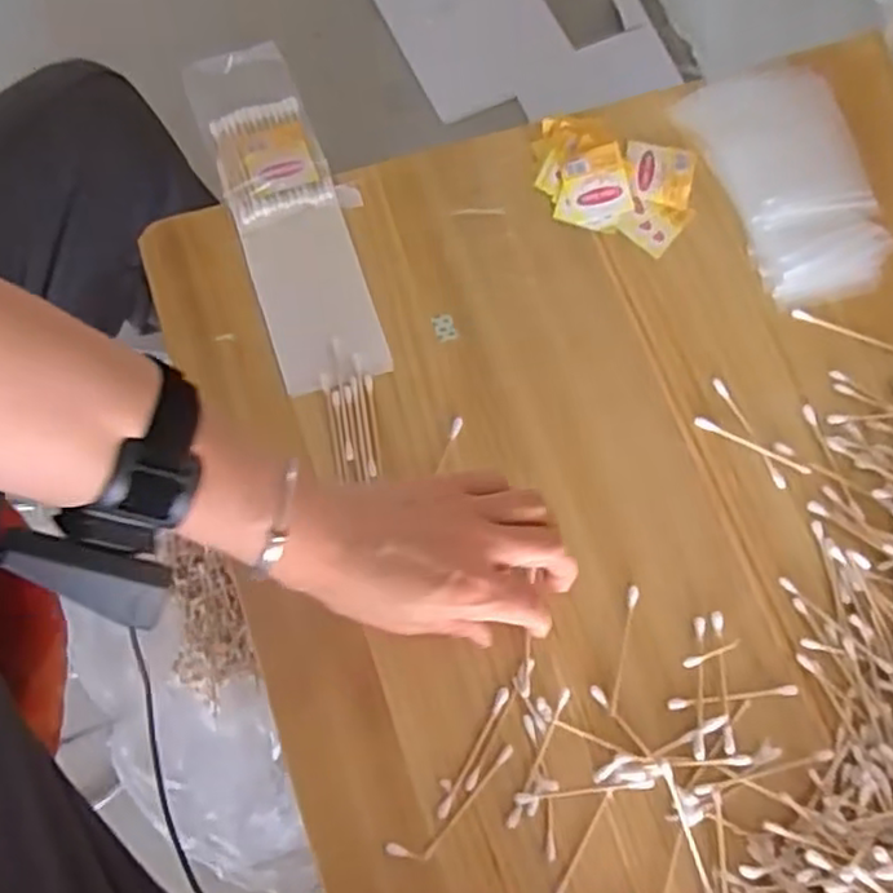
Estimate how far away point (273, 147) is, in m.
0.51
